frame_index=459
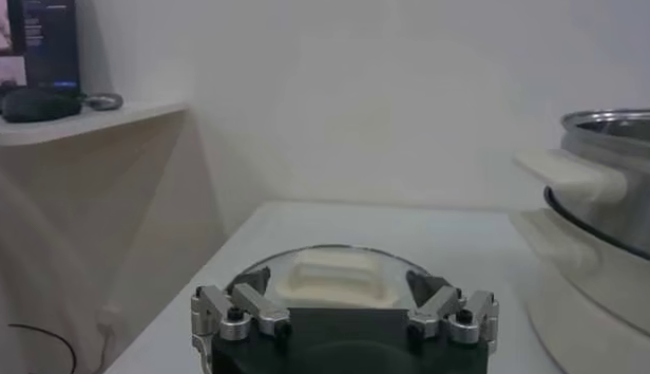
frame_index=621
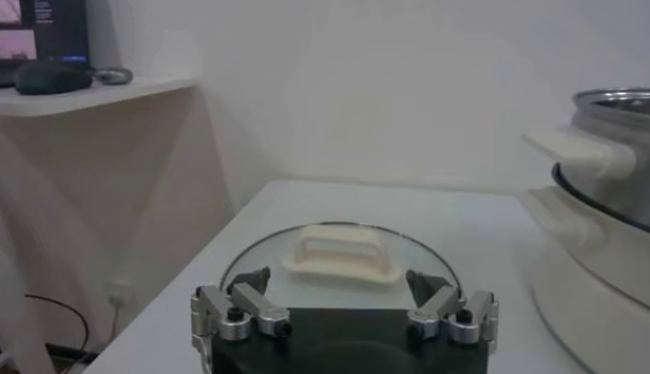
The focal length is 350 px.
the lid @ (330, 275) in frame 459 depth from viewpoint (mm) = 384
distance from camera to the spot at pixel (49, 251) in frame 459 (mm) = 908
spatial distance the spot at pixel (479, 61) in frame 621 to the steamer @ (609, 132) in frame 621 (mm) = 391
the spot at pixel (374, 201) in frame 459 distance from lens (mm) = 689
